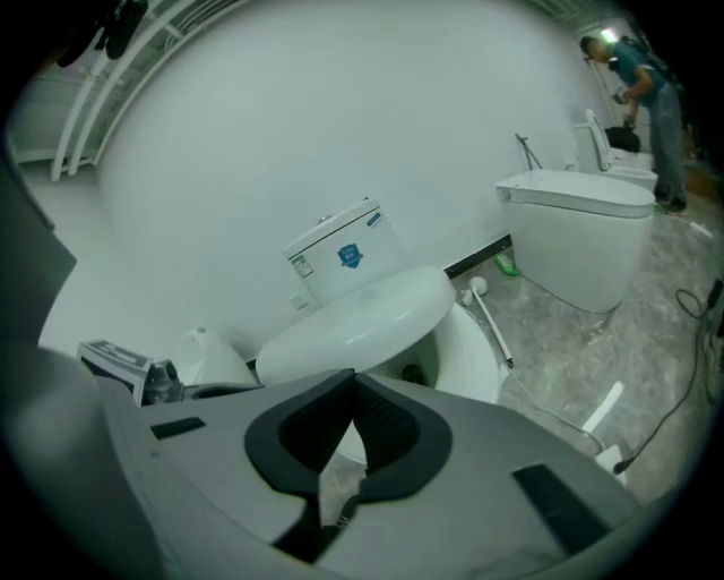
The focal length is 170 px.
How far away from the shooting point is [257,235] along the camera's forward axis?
828 mm

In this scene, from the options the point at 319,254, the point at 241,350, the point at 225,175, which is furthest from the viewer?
the point at 241,350

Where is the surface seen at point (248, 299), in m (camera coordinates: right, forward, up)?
(-0.700, 0.980, -0.071)

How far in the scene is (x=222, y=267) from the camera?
875 mm

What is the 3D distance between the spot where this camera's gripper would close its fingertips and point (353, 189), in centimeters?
87.7

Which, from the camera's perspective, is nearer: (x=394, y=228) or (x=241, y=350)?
(x=394, y=228)

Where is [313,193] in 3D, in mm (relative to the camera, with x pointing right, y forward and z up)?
(-223, 778, 477)

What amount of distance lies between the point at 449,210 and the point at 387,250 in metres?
0.645

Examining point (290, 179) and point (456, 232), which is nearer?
point (290, 179)

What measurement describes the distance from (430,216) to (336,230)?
2.143ft

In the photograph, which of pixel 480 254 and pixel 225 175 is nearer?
pixel 225 175

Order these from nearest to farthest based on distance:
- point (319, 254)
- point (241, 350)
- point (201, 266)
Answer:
point (319, 254) → point (201, 266) → point (241, 350)

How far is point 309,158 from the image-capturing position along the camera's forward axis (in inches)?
27.63

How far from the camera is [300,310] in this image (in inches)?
41.08

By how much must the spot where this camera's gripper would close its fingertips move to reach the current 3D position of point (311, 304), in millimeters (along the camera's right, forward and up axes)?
(-281, 922, -43)

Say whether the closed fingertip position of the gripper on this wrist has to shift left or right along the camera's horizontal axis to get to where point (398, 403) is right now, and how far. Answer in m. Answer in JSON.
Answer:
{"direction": "right", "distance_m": 0.025}

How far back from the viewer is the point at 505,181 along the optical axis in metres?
0.600

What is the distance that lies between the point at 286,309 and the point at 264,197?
2.181ft

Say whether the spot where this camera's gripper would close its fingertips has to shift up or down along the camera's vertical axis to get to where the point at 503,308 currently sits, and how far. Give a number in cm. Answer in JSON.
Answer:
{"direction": "down", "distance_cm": 4.4}

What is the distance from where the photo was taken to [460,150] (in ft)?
2.373

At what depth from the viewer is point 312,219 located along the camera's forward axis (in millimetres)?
832

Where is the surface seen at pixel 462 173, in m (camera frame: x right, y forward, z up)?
(0.591, 0.782, 0.654)

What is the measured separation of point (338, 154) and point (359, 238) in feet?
1.823

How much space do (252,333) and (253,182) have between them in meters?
0.968

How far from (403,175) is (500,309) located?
0.828m

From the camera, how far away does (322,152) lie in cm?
69.7

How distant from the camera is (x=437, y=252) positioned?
3.182 ft
